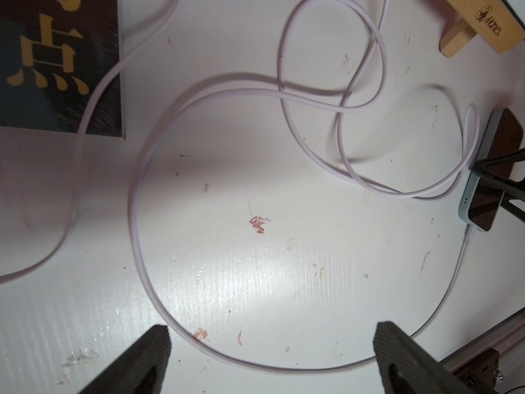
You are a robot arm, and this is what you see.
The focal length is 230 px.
the phone gripper-relative location = right 30.6 centimetres, then up 2.9 centimetres, then forward 24.8 centimetres
side shift to align with the small red scribble at x=258, y=221 = left 1.2 centimetres
the small red scribble at x=258, y=221 forward distance from tips along the tool axis = 9.7 centimetres
